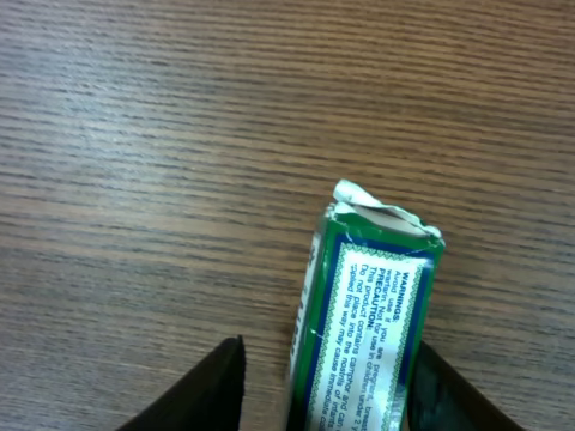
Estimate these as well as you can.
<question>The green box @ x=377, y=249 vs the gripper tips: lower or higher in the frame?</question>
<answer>higher</answer>
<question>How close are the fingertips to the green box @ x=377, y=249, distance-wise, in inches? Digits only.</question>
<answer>1.3</answer>
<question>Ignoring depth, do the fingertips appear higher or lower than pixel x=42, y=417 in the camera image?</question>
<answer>higher</answer>
